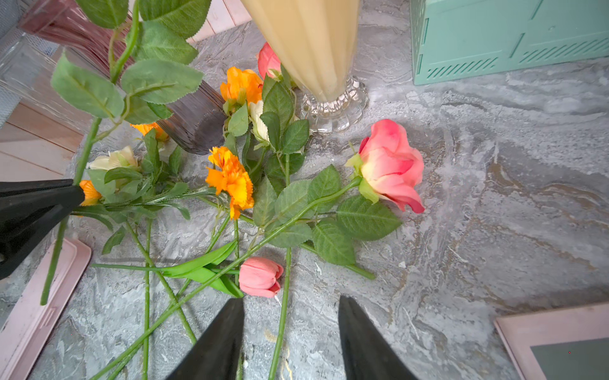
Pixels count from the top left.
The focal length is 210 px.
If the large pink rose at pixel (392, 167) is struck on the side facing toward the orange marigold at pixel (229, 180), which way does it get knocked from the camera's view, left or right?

Right.

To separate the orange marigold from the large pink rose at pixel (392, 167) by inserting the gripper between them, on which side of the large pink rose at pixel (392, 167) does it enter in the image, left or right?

Left.

